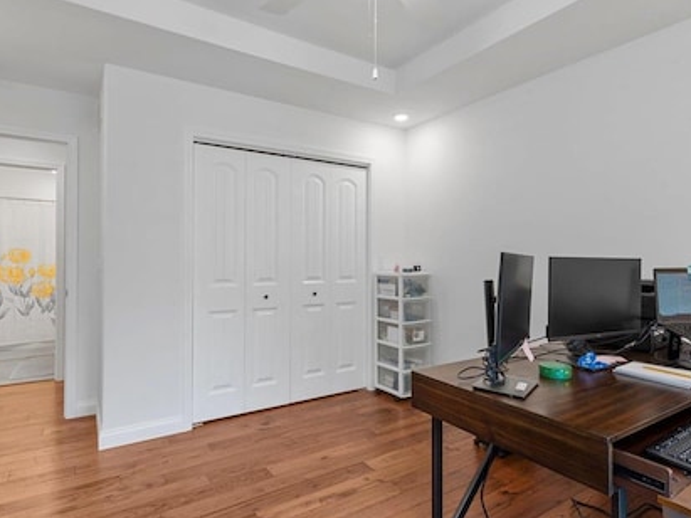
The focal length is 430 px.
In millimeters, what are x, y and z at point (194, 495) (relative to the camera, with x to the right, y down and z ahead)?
(-790, 1243, 2309)

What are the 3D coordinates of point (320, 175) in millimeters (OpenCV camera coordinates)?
(-212, -727, 3815)

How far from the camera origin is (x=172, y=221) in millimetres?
3125

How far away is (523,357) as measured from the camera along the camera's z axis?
6.50 feet

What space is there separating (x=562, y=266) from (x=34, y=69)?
3584mm

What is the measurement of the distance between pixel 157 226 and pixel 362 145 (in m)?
1.91

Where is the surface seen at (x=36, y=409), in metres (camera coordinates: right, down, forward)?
(-2.50, 1.22, 3.62)

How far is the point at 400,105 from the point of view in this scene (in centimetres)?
361

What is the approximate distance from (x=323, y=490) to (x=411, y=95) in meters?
2.80

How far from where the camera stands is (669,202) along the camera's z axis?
2.36 meters

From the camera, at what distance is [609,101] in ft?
8.63

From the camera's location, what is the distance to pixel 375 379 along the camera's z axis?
158 inches

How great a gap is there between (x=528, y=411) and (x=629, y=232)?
6.03ft

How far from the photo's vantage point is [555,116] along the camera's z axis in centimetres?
292

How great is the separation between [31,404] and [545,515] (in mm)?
3973

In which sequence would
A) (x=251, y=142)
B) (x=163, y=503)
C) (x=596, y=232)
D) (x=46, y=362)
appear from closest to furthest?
(x=163, y=503) < (x=596, y=232) < (x=251, y=142) < (x=46, y=362)

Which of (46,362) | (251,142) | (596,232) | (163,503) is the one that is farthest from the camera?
(46,362)

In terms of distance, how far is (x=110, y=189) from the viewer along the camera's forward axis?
2.91 m

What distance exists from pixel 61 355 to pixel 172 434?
6.41 ft

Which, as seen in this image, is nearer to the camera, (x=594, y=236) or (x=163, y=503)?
(x=163, y=503)

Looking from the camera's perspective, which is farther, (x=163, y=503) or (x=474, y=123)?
(x=474, y=123)

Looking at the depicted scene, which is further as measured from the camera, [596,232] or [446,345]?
[446,345]

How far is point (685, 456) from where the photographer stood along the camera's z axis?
1.10m
